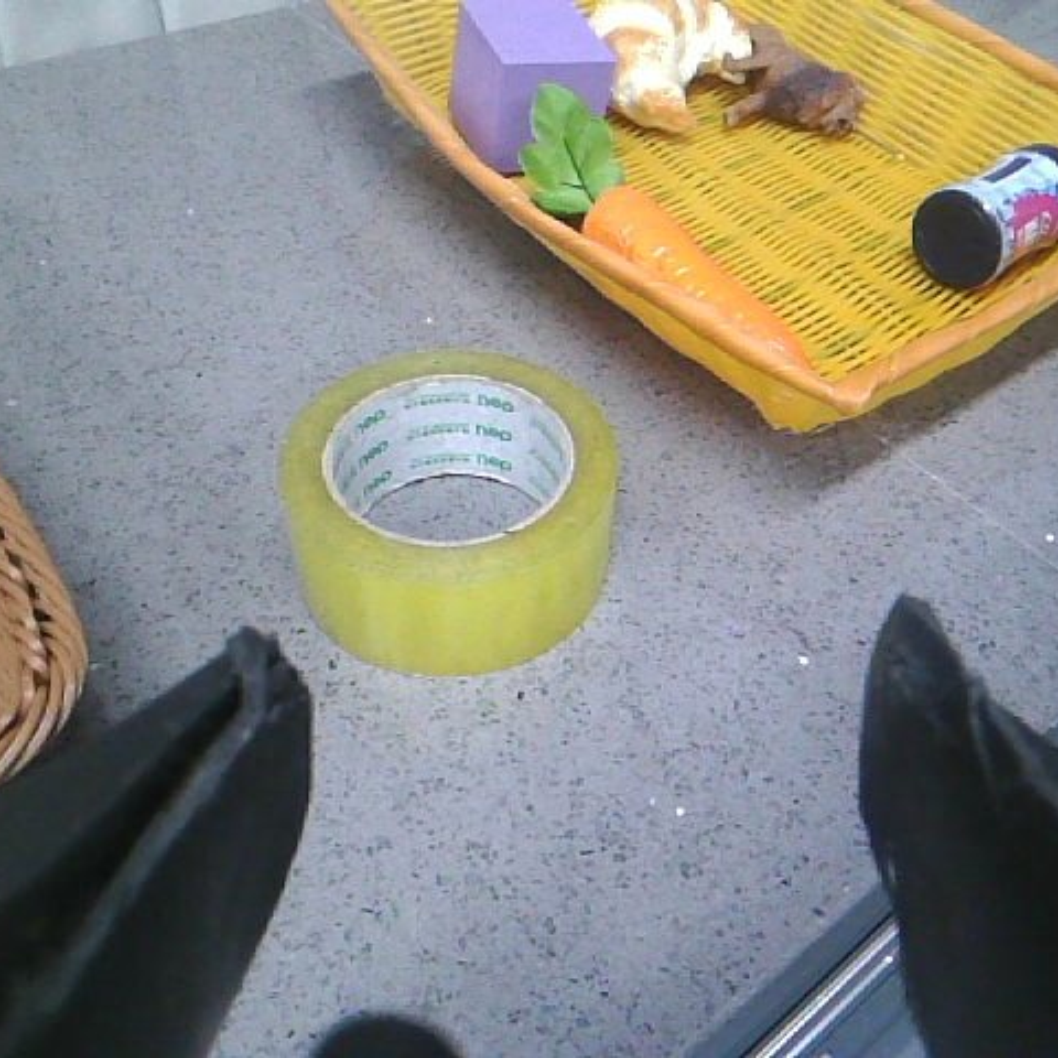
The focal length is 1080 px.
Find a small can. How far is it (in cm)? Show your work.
Position in the image: (999, 214)
Edge pixels: (980, 174), (1023, 257)
Size in the image = √((1023 − 980)² + (257 − 174)²) = 93 px
True size ≈ 4.2 cm
Distance = focal length × true size ÷ size in the image = 1080 × 4.2 ÷ 93 = 48.8 cm
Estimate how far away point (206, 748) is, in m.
0.088
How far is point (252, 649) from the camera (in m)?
0.099
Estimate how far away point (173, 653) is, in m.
0.350
